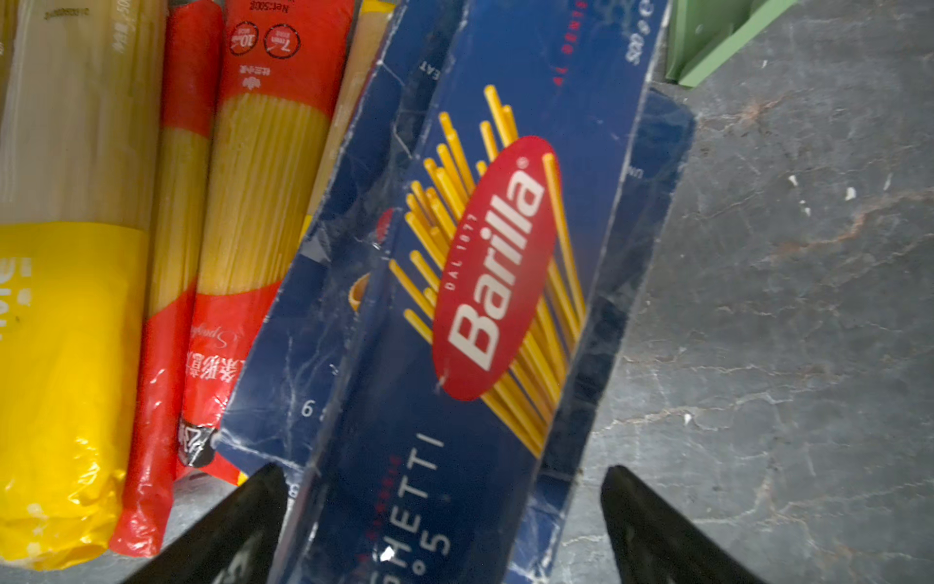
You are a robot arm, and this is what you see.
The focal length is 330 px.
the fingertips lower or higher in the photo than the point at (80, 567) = higher
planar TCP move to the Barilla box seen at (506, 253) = right 1.6cm / up 5.4cm
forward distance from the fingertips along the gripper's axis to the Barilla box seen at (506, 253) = 3.0cm
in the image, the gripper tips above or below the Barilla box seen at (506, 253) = below
